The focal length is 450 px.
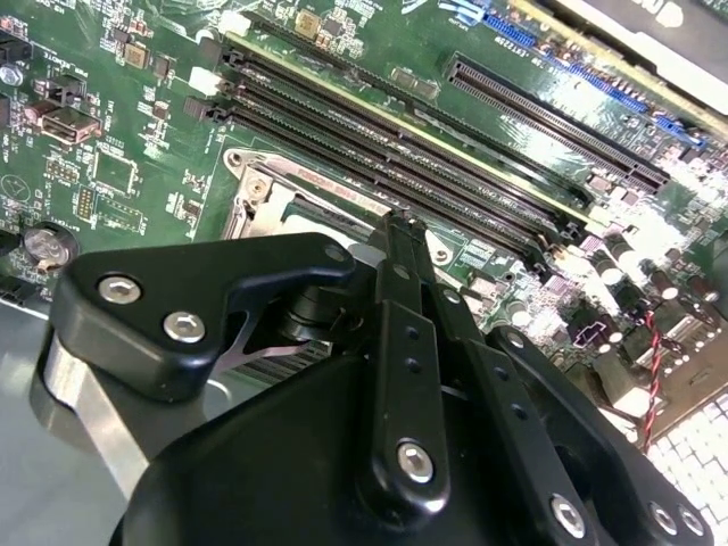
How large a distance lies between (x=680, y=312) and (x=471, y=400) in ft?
0.491

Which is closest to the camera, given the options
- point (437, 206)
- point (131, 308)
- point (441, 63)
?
point (131, 308)

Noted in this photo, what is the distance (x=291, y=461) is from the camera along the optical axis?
63 mm

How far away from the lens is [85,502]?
174mm

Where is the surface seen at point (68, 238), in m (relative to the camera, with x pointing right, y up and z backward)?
(-0.134, 0.015, -0.204)

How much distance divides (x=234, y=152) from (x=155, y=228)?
5.5 cm

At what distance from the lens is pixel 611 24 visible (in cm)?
8.5

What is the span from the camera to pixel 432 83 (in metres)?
0.158

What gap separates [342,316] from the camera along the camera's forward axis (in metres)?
0.112

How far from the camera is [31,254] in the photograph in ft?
0.675

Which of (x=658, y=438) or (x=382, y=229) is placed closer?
(x=382, y=229)

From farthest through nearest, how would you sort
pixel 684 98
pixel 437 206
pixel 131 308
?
pixel 437 206 > pixel 684 98 > pixel 131 308

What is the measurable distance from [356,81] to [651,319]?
147 mm

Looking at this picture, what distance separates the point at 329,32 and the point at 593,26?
3.61 inches

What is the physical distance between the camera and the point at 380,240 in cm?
15.1

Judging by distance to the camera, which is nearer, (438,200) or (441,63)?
(441,63)

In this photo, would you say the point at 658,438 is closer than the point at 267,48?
No

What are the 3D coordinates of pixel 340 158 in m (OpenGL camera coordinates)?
(-0.008, 0.042, -0.170)

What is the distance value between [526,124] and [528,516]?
13.6cm

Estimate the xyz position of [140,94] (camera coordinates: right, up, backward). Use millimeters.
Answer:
(-84, 66, -169)

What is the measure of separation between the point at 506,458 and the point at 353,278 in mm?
58

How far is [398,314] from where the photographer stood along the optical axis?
96mm

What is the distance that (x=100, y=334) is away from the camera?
68 millimetres
